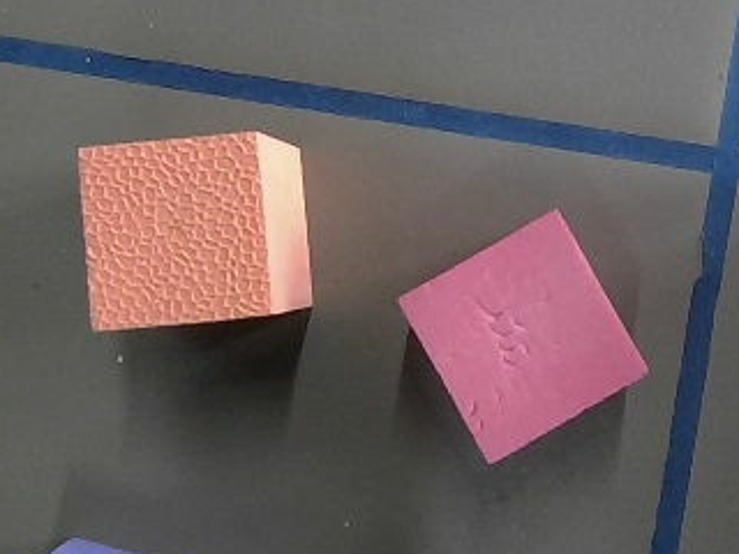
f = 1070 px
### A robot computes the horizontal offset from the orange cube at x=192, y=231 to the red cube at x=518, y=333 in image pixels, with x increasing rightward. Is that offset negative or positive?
positive

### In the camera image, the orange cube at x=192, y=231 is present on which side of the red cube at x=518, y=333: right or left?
left

